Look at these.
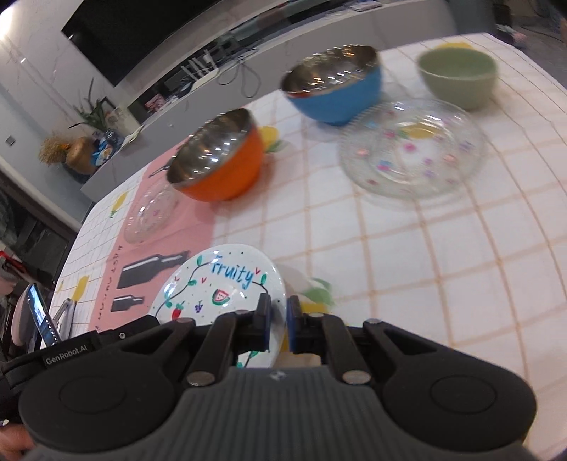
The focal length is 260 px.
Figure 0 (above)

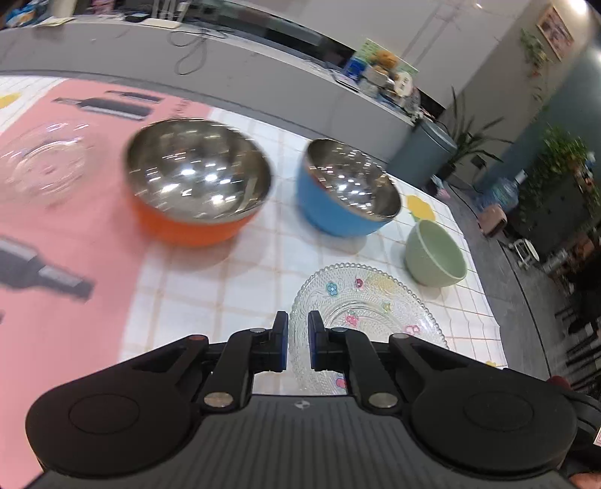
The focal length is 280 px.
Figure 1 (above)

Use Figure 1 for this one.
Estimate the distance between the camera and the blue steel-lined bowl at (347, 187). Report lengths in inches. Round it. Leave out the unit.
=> 13
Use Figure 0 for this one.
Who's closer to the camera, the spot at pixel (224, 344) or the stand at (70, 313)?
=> spot at pixel (224, 344)
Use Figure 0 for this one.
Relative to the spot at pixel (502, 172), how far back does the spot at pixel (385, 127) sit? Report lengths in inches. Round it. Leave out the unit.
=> 4
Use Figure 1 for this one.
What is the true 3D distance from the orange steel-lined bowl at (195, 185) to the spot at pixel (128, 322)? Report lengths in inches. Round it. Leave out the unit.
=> 5
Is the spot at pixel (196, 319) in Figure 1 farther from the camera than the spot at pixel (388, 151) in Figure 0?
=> no
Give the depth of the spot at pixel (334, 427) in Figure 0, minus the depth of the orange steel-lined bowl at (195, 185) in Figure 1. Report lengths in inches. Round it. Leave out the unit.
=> -8
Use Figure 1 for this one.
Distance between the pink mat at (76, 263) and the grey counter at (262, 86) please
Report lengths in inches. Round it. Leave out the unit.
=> 53
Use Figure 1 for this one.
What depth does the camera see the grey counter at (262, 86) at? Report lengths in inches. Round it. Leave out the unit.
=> 48
